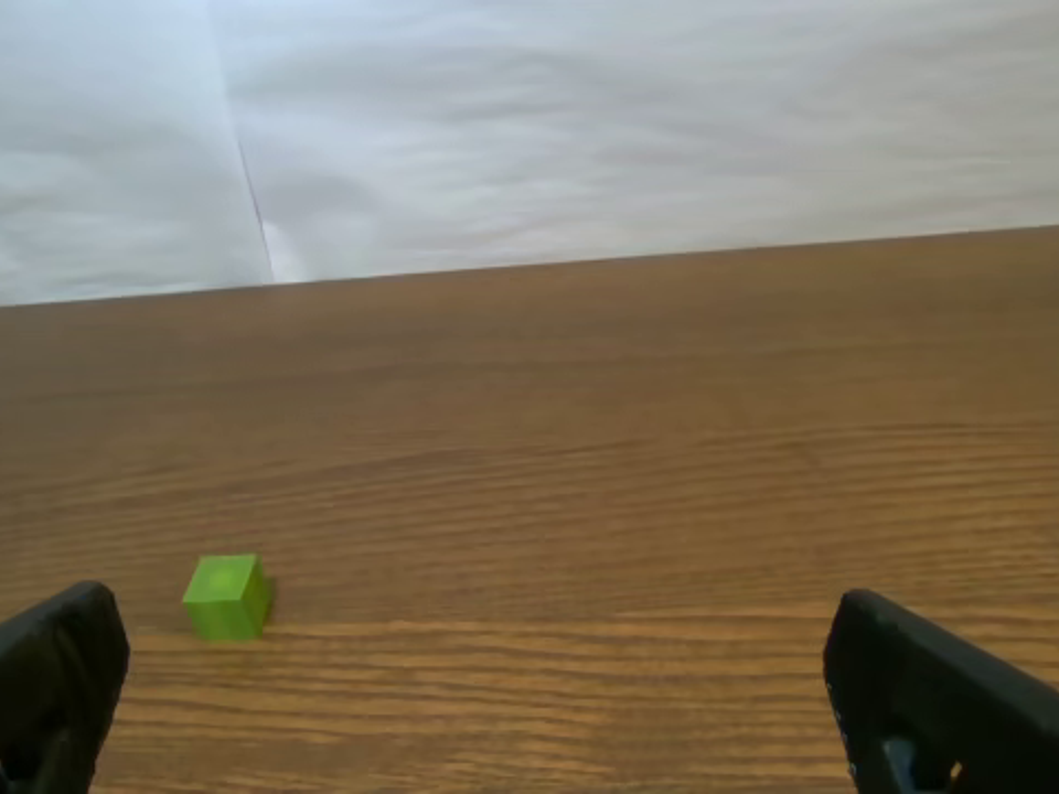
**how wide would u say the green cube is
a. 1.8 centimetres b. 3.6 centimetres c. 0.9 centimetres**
b

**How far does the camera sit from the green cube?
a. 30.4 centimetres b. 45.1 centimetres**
a

